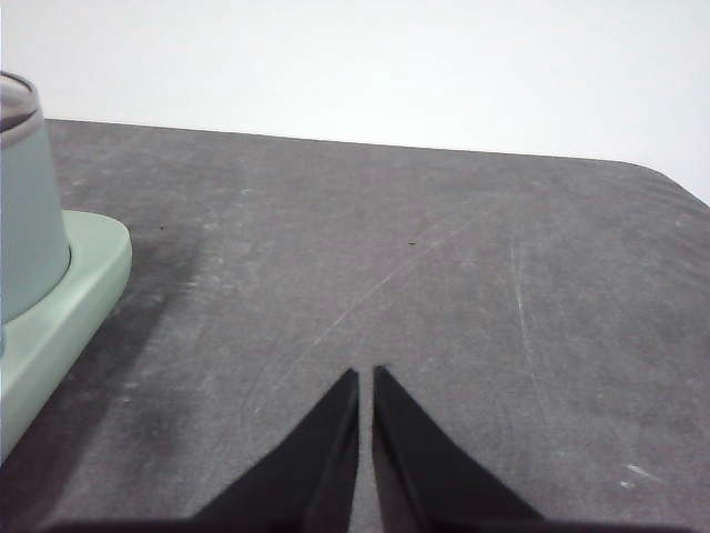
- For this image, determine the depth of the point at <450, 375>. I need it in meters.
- Approx. 0.320 m.
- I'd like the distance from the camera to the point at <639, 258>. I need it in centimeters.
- Approx. 48.5 cm.
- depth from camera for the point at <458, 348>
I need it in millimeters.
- Approx. 344 mm.
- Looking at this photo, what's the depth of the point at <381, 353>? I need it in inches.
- Approx. 13.1 in.
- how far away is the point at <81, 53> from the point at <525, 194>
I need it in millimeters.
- Approx. 600 mm.
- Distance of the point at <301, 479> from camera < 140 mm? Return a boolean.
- True
